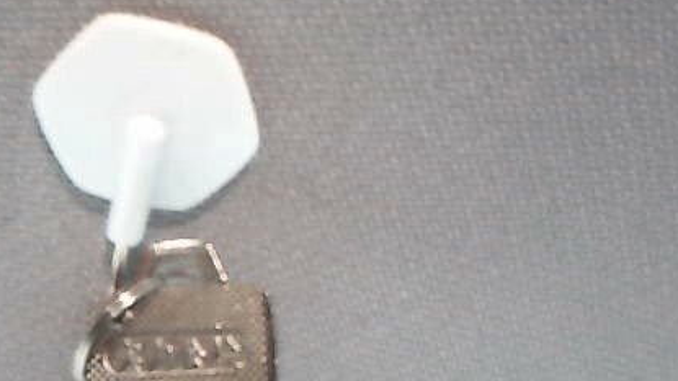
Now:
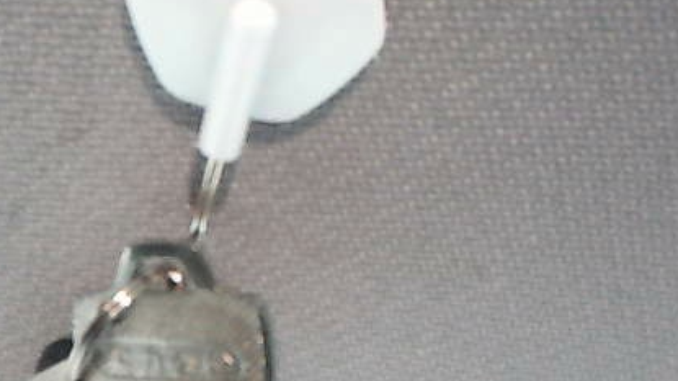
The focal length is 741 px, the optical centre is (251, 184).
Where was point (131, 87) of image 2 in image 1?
[48, 183]
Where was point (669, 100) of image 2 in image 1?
[501, 183]
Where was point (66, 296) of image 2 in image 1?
[3, 356]
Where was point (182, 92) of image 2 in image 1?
[91, 186]
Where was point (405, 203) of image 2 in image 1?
[293, 269]
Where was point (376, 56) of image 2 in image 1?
[255, 154]
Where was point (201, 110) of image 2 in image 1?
[109, 202]
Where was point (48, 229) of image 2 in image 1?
out of view
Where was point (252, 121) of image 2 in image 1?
[152, 210]
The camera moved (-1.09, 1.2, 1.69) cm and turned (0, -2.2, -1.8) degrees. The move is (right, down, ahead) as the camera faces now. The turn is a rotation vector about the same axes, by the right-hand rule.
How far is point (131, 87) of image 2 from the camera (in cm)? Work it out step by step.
Same point in image 1: (48, 183)
Lens distortion: small
Without the rotation = (48, 183) rotated by (0, 2.2, 1.8) degrees = (78, 177)
Parallax in y = 177 - 87 = 90 px
Pixels from centre = 177 - 184 = -7 px
Depth = (focal length * move down - pixels from centre * move ahead) / parallax = (741 * 1.2 - (-7) * 1.69) / 90 = (889.2 - (-11.83)) / 90 = 901.03 / 90 = 10.0 cm
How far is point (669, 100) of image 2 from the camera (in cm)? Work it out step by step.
Same point in image 1: (501, 183)
Lens distortion: small
Without the rotation = (501, 183) rotated by (0, 2.2, 1.8) degrees = (533, 191)
Parallax in x = 533 - 669 = -136 px
Pixels from centre = 533 - 251 = 282 px
Depth = (focal length * move right - pixels from centre * move ahead) / parallax = (741 * (-1.09) - 282 * 1.69) / (-136) = (-807.69 - 476.58) / (-136) = -1284.27 / (-136) = 9.4 cm
